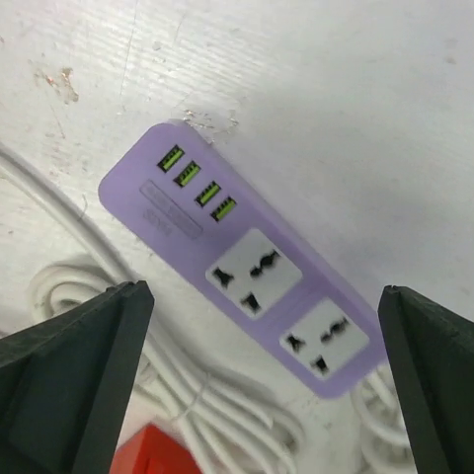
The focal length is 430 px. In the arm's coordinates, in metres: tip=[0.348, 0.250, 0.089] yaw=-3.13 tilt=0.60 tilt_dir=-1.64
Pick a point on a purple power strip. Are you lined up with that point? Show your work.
Purple power strip: at (205, 221)
Spot straight below the gripper: (258, 246)
Offset right in the picture: about -0.023 m
Offset up in the picture: about 0.012 m
Picture right, in the arm's axes = (cos(yaw), sin(yaw)) = (cos(-3.13), sin(-3.13)) = (-1.000, -0.012)
Picture up, in the arm's axes = (-sin(yaw), cos(yaw)) = (0.012, -1.000)
Move = offset right * picture right + offset up * picture up = -0.023 * (-1.000, -0.012) + 0.012 * (0.012, -1.000) = (0.023, -0.012) m
New position = tip + move = (0.348, 0.250) + (0.023, -0.012) = (0.371, 0.238) m
Length of the move = sqrt(0.023^2 + (-0.012)^2) = 0.026 m
Lined up (within 0.02 m)? 0.026 >= 0.02, so no
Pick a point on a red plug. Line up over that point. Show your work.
Red plug: at (150, 454)
Spot straight below the gripper: (258, 246)
Offset right in the picture: about -0.060 m
Offset up in the picture: about -0.123 m
Picture right, in the arm's axes = (cos(yaw), sin(yaw)) = (cos(-3.13), sin(-3.13)) = (-1.000, -0.012)
Picture up, in the arm's axes = (-sin(yaw), cos(yaw)) = (0.012, -1.000)
Move = offset right * picture right + offset up * picture up = -0.060 * (-1.000, -0.012) + (-0.123) * (0.012, -1.000) = (0.059, 0.124) m
New position = tip + move = (0.348, 0.250) + (0.059, 0.124) = (0.407, 0.374) m
Length of the move = sqrt(0.059^2 + 0.124^2) = 0.137 m
Already lined up (within 0.02 m)? 0.137 >= 0.02, so no
